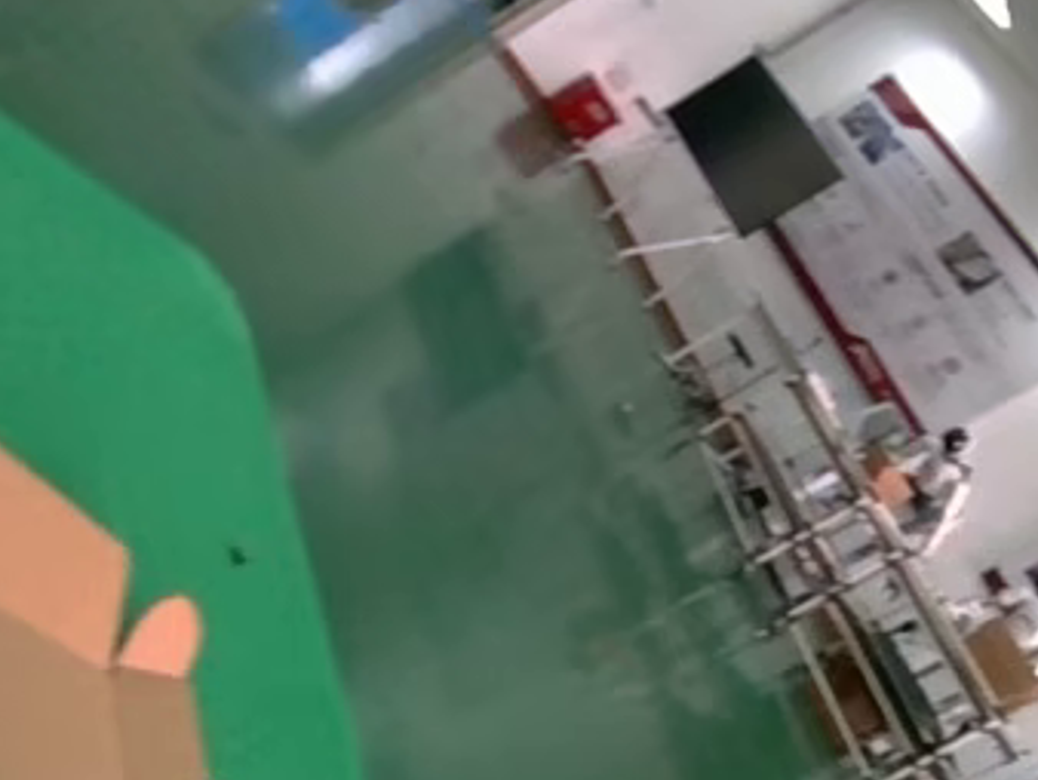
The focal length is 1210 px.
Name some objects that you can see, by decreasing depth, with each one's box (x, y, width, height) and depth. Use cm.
red box: [547, 74, 73, 70]; 666.3 cm
black television screen: [669, 58, 172, 178]; 633.2 cm

